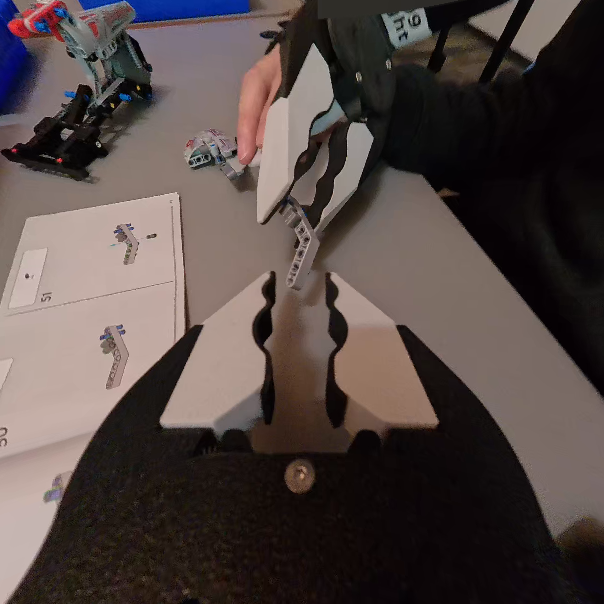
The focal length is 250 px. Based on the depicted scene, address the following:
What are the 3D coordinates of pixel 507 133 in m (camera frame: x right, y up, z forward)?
(0.199, 0.164, 0.245)

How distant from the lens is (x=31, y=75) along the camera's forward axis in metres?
0.341

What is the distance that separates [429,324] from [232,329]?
0.145 metres

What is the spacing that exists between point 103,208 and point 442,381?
289 mm

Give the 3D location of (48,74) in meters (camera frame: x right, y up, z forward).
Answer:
(-0.342, 0.306, 0.341)

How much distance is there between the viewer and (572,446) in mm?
144

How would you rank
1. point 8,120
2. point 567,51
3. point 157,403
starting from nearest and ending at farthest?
point 157,403 < point 567,51 < point 8,120

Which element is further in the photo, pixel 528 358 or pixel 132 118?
pixel 132 118

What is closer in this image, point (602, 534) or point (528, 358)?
point (602, 534)

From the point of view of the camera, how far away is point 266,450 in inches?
5.60

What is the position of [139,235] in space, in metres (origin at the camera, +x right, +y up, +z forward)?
(-0.137, 0.056, 0.213)

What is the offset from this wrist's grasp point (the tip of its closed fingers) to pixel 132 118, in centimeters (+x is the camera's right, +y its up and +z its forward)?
(-19.8, 20.0, 14.4)

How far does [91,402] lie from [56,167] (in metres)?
0.223

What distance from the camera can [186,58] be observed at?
0.370m

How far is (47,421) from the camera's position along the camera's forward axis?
0.144 m

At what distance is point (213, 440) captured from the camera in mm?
64

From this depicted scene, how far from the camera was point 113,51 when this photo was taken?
0.251 meters

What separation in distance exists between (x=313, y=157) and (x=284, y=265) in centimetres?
14.5

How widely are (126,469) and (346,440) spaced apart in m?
0.119

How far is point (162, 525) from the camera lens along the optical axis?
43 mm

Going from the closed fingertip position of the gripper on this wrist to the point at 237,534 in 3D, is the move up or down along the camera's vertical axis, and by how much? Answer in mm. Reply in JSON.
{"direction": "down", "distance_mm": 53}

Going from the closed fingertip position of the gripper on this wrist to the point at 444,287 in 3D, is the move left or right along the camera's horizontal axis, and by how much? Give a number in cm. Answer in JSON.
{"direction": "right", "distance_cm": 10.9}

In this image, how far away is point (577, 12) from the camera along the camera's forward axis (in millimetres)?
206

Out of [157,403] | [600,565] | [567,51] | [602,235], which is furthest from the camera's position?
[567,51]

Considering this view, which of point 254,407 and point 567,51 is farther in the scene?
point 567,51

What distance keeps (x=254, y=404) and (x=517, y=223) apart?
0.263 metres

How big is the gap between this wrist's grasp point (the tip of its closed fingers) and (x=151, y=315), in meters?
0.111
